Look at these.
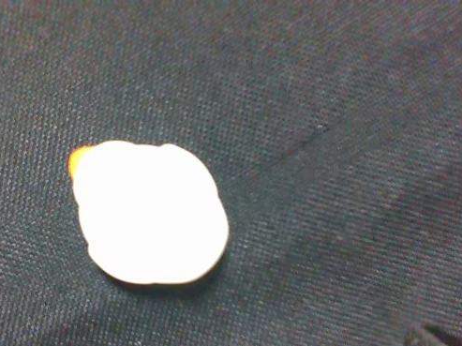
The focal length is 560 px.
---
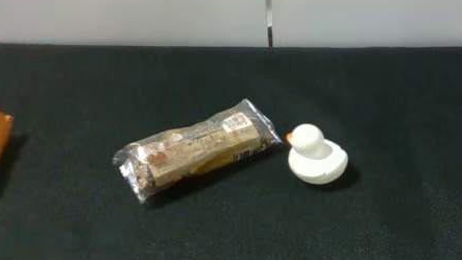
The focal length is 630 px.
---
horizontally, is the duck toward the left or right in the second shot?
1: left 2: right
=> 2: right
